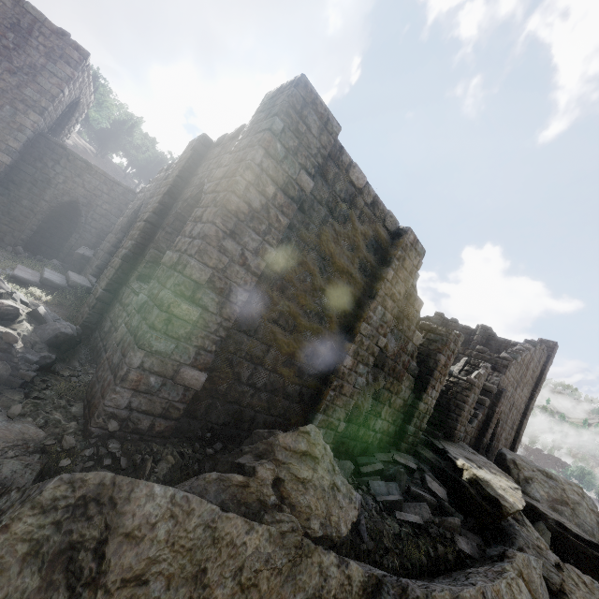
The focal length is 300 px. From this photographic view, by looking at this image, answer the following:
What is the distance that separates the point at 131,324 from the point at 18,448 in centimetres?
222

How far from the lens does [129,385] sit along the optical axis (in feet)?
15.6

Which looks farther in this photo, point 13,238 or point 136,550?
point 13,238

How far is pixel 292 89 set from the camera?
18.1ft

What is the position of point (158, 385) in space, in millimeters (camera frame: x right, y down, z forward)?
(-2366, 1439, 5031)

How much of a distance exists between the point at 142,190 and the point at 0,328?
38.8 ft

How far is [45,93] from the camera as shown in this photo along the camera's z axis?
14.7m

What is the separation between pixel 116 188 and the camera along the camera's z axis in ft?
58.2

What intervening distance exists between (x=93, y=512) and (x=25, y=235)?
61.1 ft

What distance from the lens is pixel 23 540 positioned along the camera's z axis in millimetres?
2855

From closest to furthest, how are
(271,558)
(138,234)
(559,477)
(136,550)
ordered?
1. (136,550)
2. (271,558)
3. (138,234)
4. (559,477)

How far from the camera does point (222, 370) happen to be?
5996 millimetres

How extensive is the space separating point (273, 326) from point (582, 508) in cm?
2235

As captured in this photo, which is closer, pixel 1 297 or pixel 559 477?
pixel 1 297

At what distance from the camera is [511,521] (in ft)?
37.4

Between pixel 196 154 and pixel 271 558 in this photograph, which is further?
pixel 196 154

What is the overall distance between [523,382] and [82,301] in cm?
2791

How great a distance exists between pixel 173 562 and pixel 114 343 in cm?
364

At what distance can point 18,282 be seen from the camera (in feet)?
33.3

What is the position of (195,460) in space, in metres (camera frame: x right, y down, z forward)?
(-1.90, 2.92, 5.45)

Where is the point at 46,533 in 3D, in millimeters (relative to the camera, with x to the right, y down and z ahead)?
(-2491, 2307, 2947)

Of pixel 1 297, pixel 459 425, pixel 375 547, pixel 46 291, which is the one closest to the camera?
pixel 1 297

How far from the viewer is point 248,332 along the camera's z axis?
6238 millimetres
